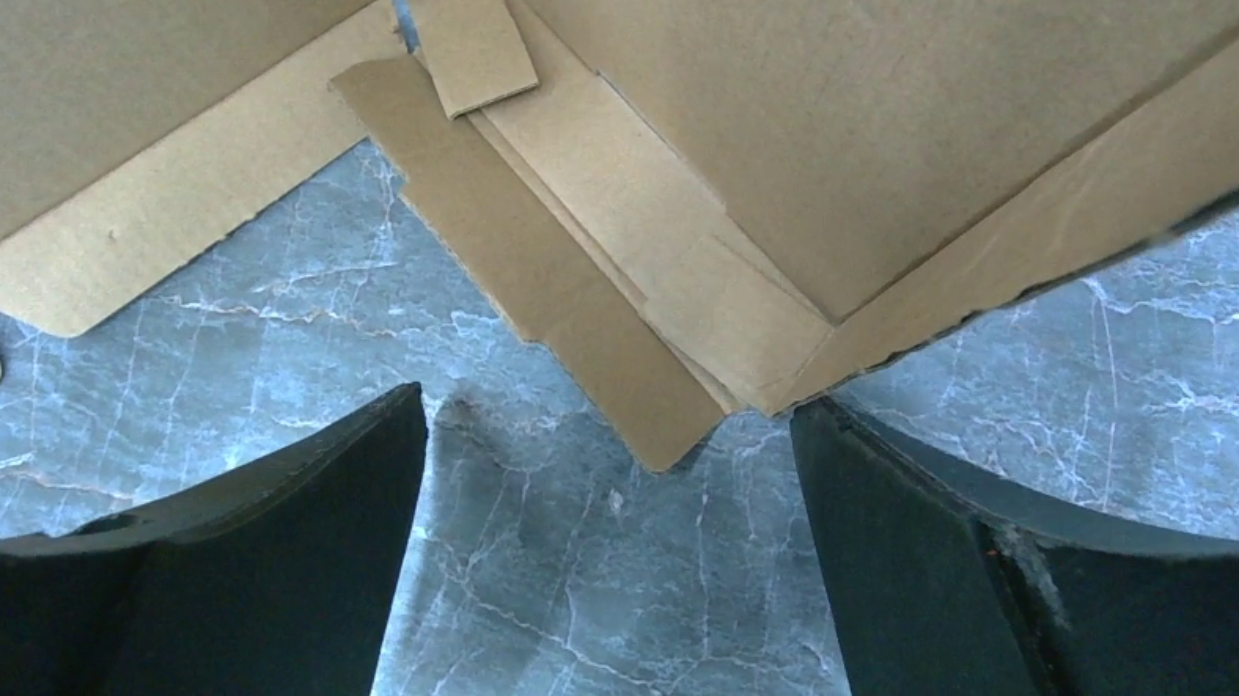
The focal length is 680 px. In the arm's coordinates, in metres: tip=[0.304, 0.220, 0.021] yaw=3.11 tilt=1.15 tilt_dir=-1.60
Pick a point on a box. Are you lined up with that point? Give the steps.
Box: at (758, 153)
Spot straight below the gripper: (608, 404)
Gap right in the image ≈ 0.032 m
Gap up in the image ≈ 0.050 m
Image right, in the arm's axes = (cos(yaw), sin(yaw)) = (cos(3.11), sin(3.11)) = (-1.000, 0.032)
Image up, in the arm's axes = (-sin(yaw), cos(yaw)) = (-0.032, -1.000)
Move = gap right · image right + gap up · image up = 0.032 · (-1.000, 0.032) + 0.050 · (-0.032, -1.000) = (-0.034, -0.049) m
Goal = tip + move = (0.304, 0.220) + (-0.034, -0.049) = (0.270, 0.171) m
Distance to move = √((-0.034)² + (-0.049)²) = 0.060 m
Lined up (within 0.02 m)? 0.060 ≥ 0.02, so no
